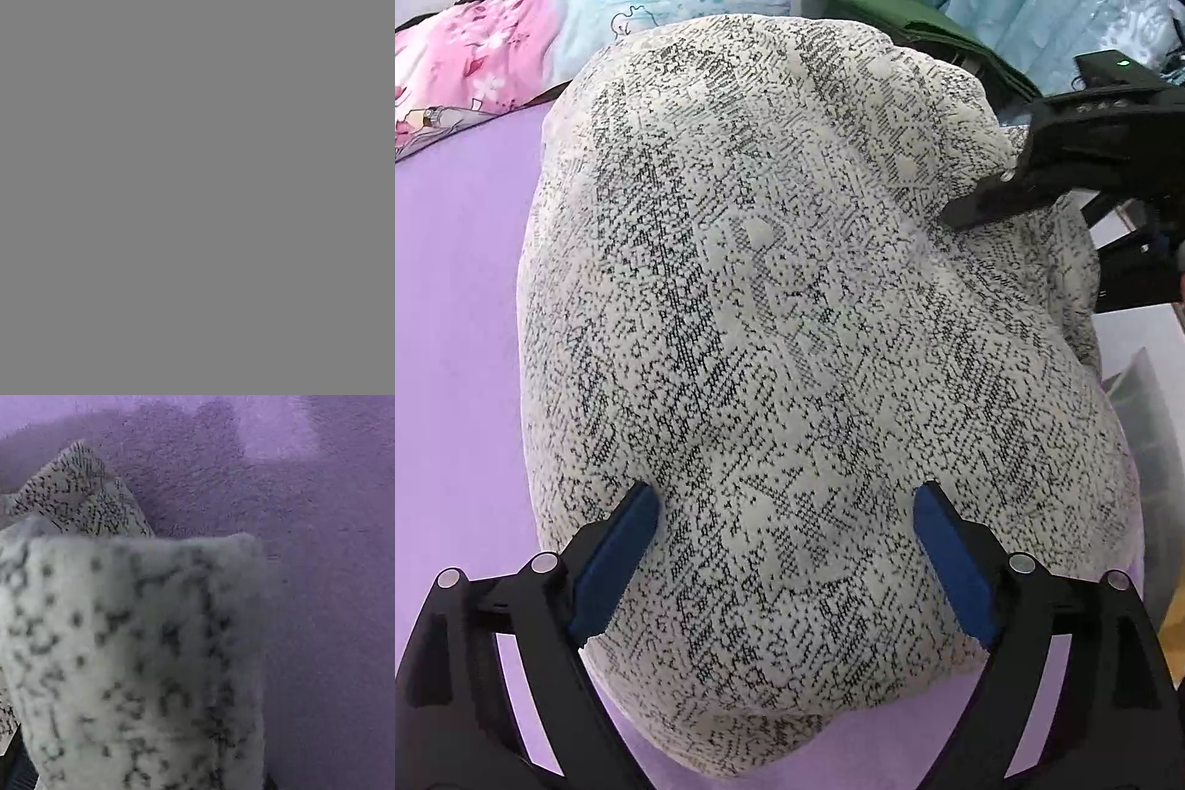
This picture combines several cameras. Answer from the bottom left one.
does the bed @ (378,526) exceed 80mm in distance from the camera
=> Yes.
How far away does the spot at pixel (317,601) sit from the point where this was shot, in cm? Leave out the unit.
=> 19.1
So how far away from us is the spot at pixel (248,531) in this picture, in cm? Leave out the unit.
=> 20.4
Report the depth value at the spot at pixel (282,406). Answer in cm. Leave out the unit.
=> 19.7
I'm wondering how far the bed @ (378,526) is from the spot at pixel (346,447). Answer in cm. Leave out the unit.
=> 4.3
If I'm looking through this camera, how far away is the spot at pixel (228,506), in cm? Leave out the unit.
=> 20.8
